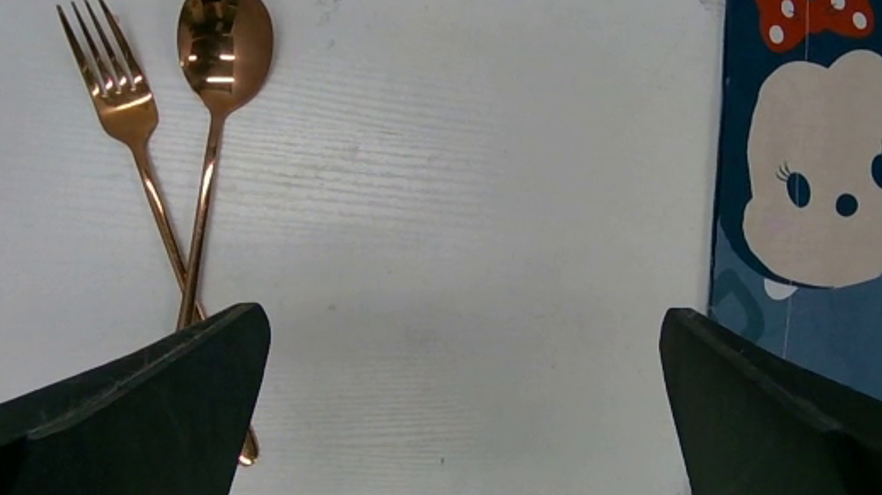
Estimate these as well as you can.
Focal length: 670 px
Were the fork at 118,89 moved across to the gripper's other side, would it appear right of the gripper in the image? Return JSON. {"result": "yes"}
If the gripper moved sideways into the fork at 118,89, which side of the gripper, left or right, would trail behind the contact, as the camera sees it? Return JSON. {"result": "right"}
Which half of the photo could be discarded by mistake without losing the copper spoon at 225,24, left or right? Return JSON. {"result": "right"}
